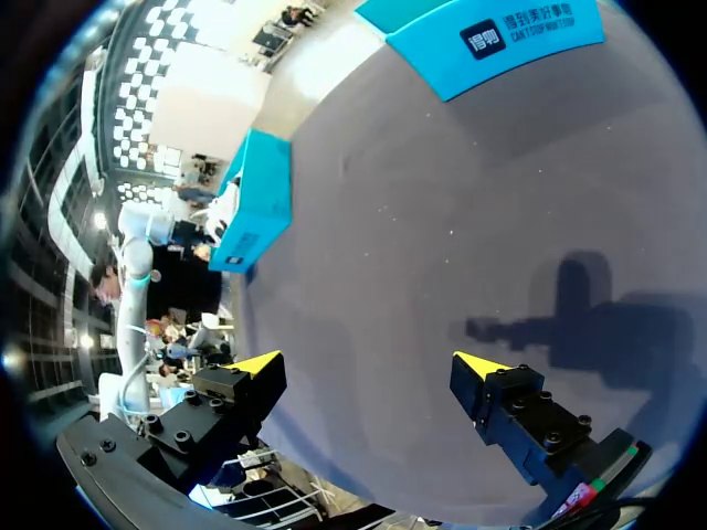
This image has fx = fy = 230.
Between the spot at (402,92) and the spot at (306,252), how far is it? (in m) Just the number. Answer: 0.369
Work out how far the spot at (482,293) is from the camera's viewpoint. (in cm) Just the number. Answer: 23.1
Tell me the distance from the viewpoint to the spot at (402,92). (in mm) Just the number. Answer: 324
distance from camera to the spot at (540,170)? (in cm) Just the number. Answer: 18.5
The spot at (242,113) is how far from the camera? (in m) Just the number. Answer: 3.996
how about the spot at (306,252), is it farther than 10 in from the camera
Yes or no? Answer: Yes.
